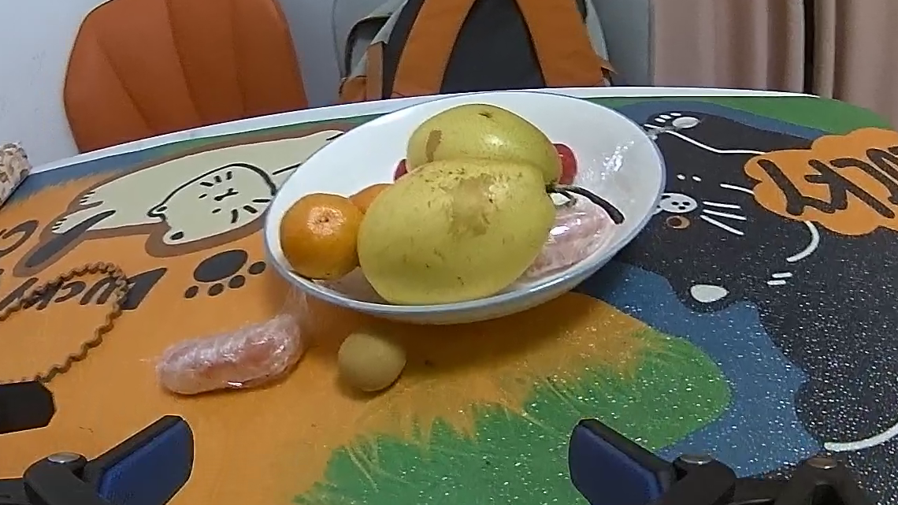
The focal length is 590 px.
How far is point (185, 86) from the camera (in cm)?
108.3
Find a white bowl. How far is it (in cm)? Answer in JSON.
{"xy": [617, 160], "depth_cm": 28.7}
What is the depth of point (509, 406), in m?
0.223
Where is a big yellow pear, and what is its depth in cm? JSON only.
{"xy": [460, 228], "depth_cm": 21.1}
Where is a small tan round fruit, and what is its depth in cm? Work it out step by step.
Position in the image: (372, 363)
Edge pixels: (339, 351), (399, 375)
Span in pixels = sqrt((399 - 339)^2 + (375 - 351)^2) = 65 px
Physical span ≈ 2.7 cm
Distance from the camera = focal length * physical span / span in pixels = 590 * 2.7 / 65 = 24.5 cm
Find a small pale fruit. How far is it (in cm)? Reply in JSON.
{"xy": [481, 131], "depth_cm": 27.5}
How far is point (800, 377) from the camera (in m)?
0.188
